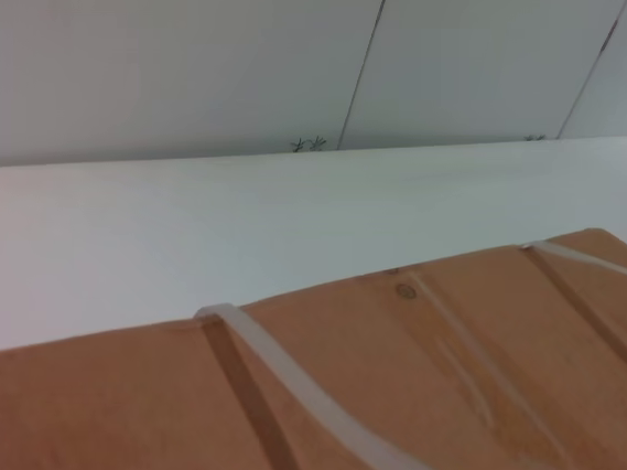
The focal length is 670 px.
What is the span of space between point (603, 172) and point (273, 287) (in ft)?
1.932

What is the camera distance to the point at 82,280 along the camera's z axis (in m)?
0.497

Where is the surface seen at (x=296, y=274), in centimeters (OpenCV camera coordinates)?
(-1.4, 3.3, 56.0)

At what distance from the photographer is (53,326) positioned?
45.3cm

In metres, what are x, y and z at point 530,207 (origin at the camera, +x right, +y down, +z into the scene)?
(0.250, -0.031, 0.773)

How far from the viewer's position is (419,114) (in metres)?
0.829

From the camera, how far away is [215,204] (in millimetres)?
628

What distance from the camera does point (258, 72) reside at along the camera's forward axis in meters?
0.679

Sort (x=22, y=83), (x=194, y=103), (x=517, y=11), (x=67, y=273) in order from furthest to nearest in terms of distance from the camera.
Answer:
(x=517, y=11), (x=194, y=103), (x=22, y=83), (x=67, y=273)

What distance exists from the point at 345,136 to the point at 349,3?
160 millimetres

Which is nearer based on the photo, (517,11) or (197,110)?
(197,110)

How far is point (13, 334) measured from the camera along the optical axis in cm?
43.9

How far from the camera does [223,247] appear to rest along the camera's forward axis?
22.46 inches

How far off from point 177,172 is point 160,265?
0.520 feet

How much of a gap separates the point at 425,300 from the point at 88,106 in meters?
0.351

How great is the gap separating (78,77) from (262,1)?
0.600 feet

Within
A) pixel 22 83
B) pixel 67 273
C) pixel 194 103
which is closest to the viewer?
pixel 67 273

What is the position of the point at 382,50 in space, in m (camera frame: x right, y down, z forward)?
(0.077, -0.204, 0.739)

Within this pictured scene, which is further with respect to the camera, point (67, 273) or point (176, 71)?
point (176, 71)

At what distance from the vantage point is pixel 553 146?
0.973 meters

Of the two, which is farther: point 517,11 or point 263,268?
point 517,11

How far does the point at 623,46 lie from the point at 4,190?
0.819m

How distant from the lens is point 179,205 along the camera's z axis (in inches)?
24.12
